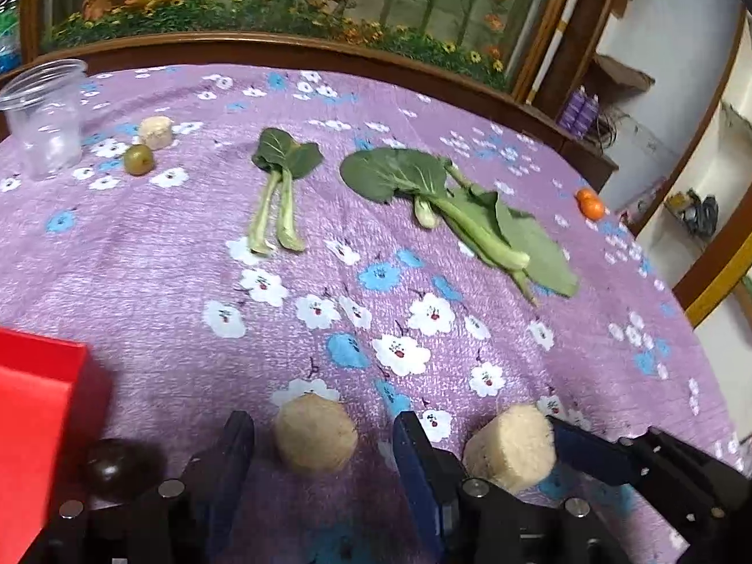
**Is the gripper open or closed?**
The gripper is open.

**Which has the larger distance to the camera, the orange located at (590, 204) or the pale round chunk located at (317, 434)?**
The orange

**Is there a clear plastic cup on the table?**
Yes, a clear plastic cup is standing on the table.

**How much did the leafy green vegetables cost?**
The photo can't show what the leafy greens cost, so I can't tell.

